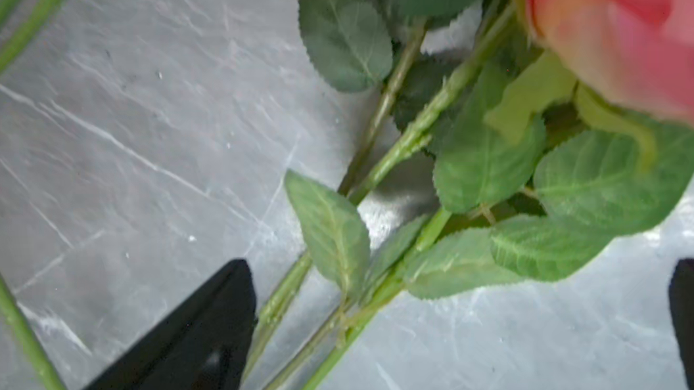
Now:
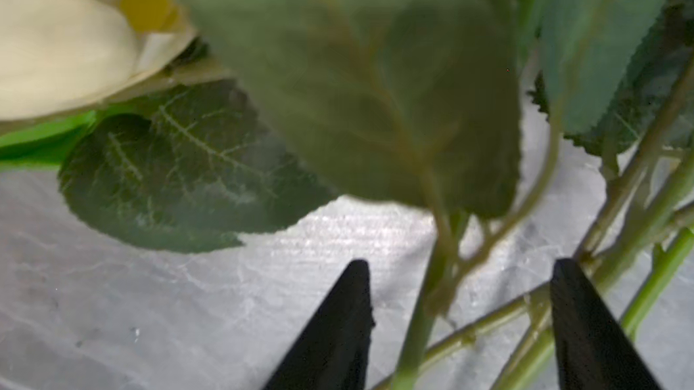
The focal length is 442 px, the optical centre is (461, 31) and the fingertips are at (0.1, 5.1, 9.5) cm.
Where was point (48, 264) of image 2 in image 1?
[103, 22]
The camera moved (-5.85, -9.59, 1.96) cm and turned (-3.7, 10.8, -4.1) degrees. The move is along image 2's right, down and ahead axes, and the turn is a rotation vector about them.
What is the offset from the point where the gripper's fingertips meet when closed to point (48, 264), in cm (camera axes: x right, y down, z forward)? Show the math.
Match in image 1: (103, 22)
Lens distortion: small
With the camera's turn undone = (103, 22) rotated by (3.7, -10.8, 4.1) degrees = (-62, -46)
Shift in y = -46 − 264 = -310 px
Pixels from centre = -46 − 31 = -77 px
Depth = (focal length × move down − pixels from centre × move ahead) / shift = (442 × (-9.59) − (-77) × 1.96) / (-310) = (-4238.78 − (-150.92)) / (-310) = -4087.86 / (-310) = 13.2 cm
Right of the camera ≈ -12.3 cm
Down from the camera ≈ 6.5 cm
Offset = (right, down, depth) − fingertips = (-12.3, 6.5, 13.2) − (0.1, 5.1, 9.5) = (-12.4, 1.4, 3.7) cm
Would the fingertips close on that exact spot? no
